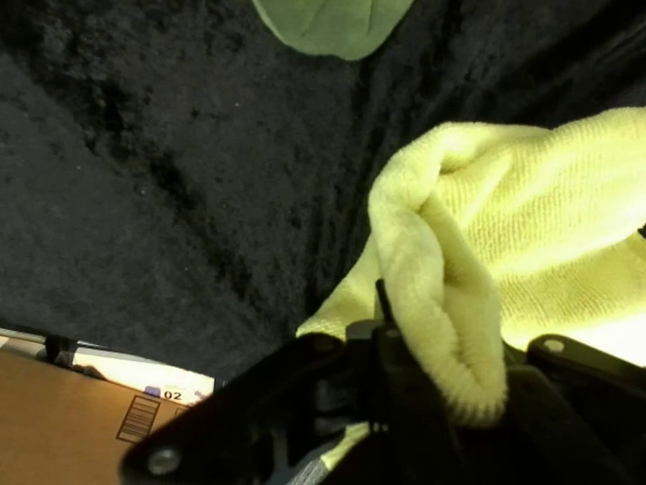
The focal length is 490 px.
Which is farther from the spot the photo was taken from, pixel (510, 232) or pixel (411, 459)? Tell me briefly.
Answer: Pixel (510, 232) sits farther back.
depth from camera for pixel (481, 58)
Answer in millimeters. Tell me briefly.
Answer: 178mm from the camera.
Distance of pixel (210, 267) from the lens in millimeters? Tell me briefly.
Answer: Maybe 222mm.
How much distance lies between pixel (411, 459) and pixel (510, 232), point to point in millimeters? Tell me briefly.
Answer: Straight line: 101mm.
